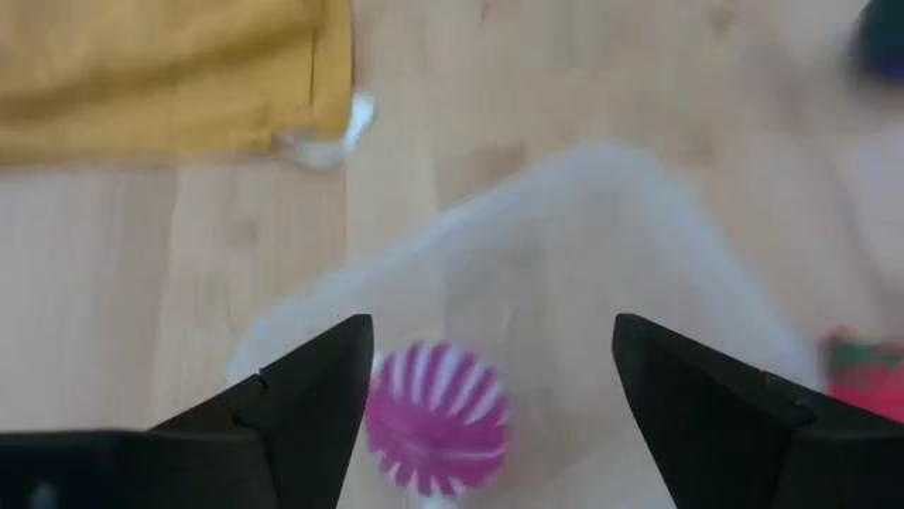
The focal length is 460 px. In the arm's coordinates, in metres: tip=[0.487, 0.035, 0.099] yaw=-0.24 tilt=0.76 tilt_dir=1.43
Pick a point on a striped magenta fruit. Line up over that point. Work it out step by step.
Striped magenta fruit: at (437, 416)
Where the gripper would land: (500, 377)
Offset right in the image ≈ -0.022 m
Offset up in the image ≈ -0.014 m
Image right, in the arm's axes = (cos(yaw), sin(yaw)) = (cos(-0.24), sin(-0.24)) = (0.971, -0.238)
Image up, in the arm's axes = (-sin(yaw), cos(yaw)) = (0.238, 0.971)
Move = offset right × image right + offset up × image up = -0.022 × (0.971, -0.238) + (-0.014) × (0.238, 0.971) = (-0.025, -0.008) m
New position = tip + move = (0.487, 0.035) + (-0.025, -0.008) = (0.462, 0.027) m
Distance to move = √((-0.025)² + (-0.008)²) = 0.026 m
Already lined up (within 0.02 m)? 0.026 ≥ 0.02, so no
